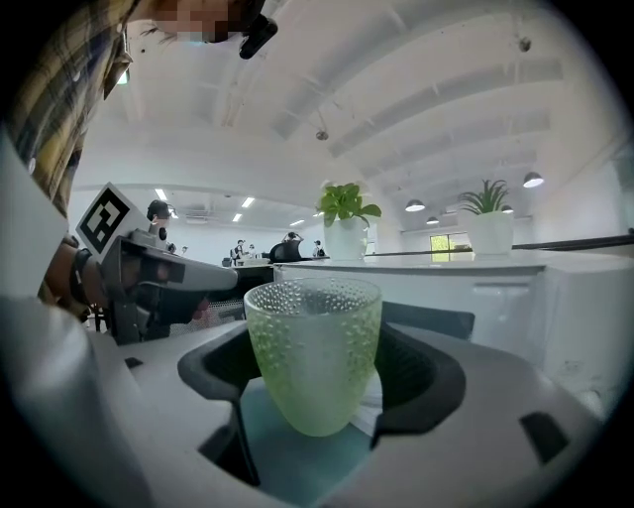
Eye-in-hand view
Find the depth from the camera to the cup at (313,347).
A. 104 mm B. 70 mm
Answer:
B.
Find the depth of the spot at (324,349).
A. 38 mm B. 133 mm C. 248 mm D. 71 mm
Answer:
D.
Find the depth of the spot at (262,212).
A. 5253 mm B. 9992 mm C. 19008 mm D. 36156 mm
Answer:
A.
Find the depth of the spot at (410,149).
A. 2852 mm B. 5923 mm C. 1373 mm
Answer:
A.
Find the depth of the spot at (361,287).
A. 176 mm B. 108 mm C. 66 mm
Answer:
B.
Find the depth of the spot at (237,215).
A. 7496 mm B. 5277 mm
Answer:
B.
